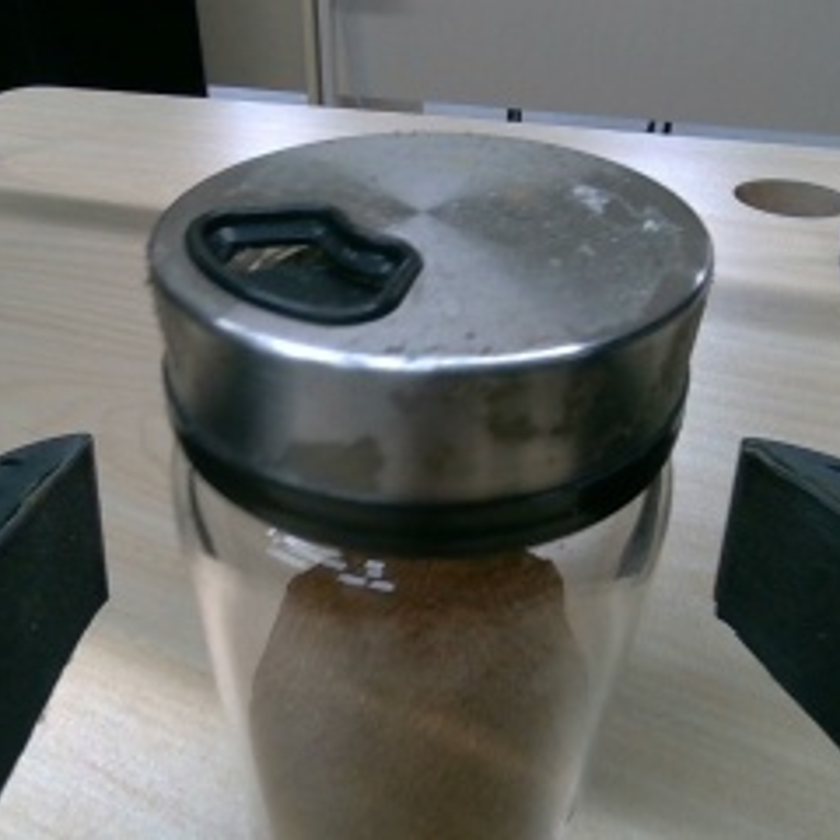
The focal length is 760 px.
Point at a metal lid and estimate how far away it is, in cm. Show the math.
Location: (428, 288)
Endpoints: (166, 343), (691, 343)
Span in the image = 691 - 166 = 525 px
Physical span ≈ 4.8 cm
Depth = focal length · physical span / span in the image = 760 · 4.8 / 525 = 6.9 cm
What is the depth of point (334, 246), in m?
0.075
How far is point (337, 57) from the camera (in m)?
1.655
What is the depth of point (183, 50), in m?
1.347
